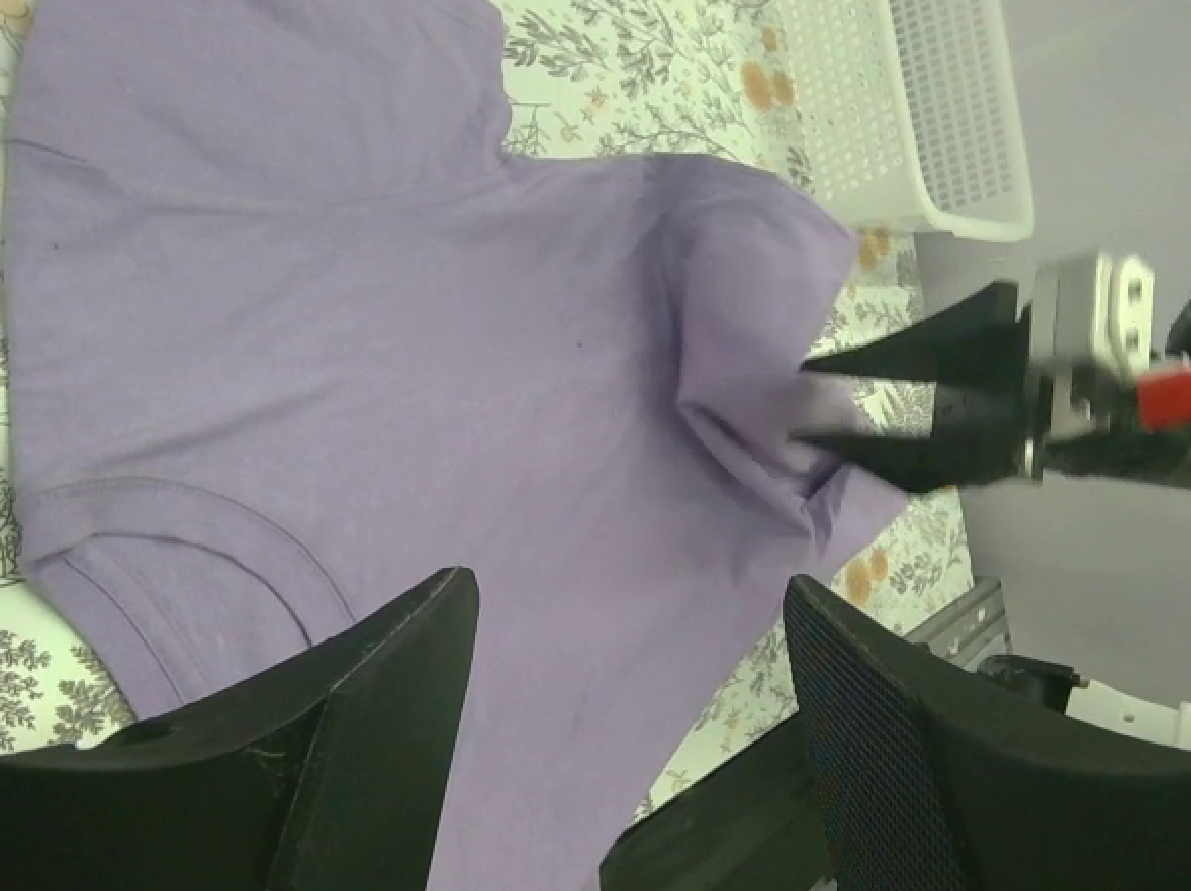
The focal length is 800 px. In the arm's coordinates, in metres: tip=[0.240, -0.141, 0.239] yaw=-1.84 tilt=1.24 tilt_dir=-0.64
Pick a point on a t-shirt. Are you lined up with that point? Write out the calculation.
T-shirt: pixel (338, 352)
Going straight down, the gripper lands at: (205, 615)
Offset right in the picture ~ 0.042 m
Offset up in the picture ~ 0.116 m
Picture right, in the arm's axes = (cos(yaw), sin(yaw)) = (cos(-1.84), sin(-1.84)) = (-0.266, -0.964)
Picture up, in the arm's axes = (-sin(yaw), cos(yaw)) = (0.964, -0.266)
Move = offset right * picture right + offset up * picture up = 0.042 * (-0.266, -0.964) + 0.116 * (0.964, -0.266) = (0.101, -0.071) m
Goal = tip + move = (0.240, -0.141) + (0.101, -0.071) = (0.341, -0.212) m
Length of the move = sqrt(0.101**2 + (-0.071)**2) = 0.123 m
Lined up (within 0.02 m)? 0.123 >= 0.02, so no
